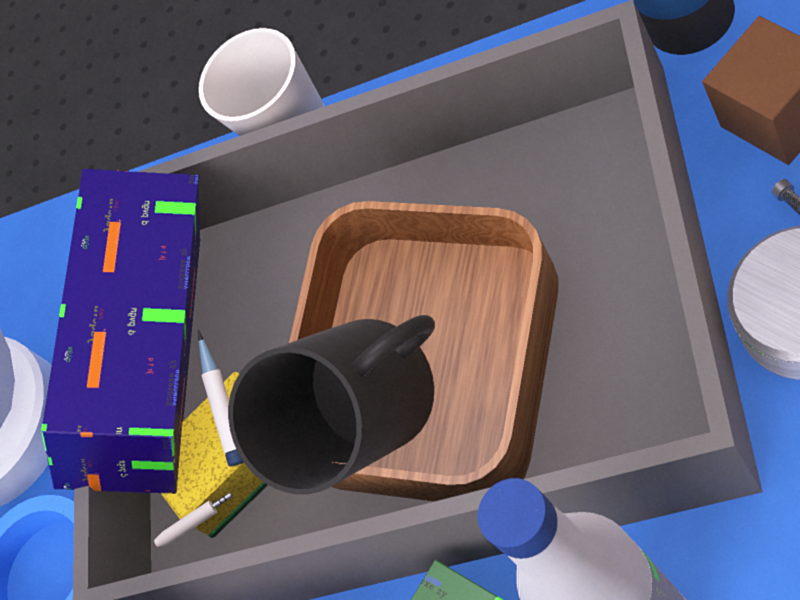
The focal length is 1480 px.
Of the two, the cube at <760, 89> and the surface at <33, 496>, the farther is the surface at <33, 496>.
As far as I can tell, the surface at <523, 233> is 88cm from the camera.
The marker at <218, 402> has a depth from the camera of 91cm.
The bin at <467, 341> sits 90cm from the camera.
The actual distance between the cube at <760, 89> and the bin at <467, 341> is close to 23cm.
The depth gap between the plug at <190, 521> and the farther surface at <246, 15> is 114cm.
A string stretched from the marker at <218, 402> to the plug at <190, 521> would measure 7cm.
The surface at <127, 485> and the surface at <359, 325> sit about 18cm from each other.
